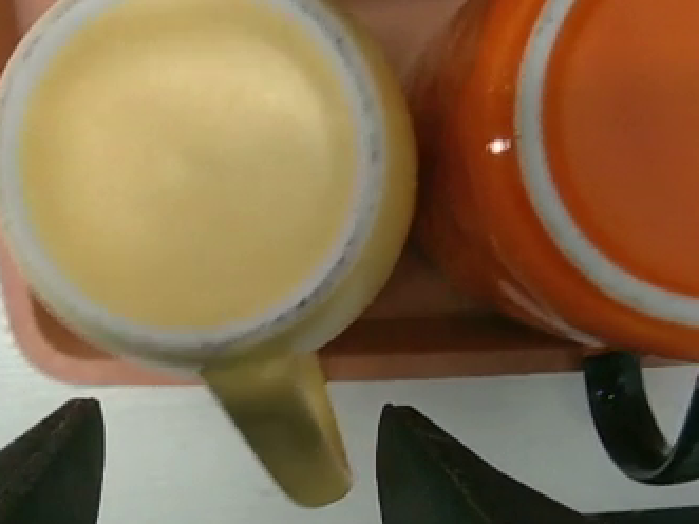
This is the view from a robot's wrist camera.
Q1. If the yellow mug at pixel (201, 142) and the orange mug at pixel (674, 115) are sorted by x with reverse=False, which ends up last, the orange mug at pixel (674, 115) or the yellow mug at pixel (201, 142)?
A1. The orange mug.

Q2. With pixel columns counted from the left edge, is the centre column minus the yellow mug at pixel (201, 142)'s column positive or negative?
A2. Positive.

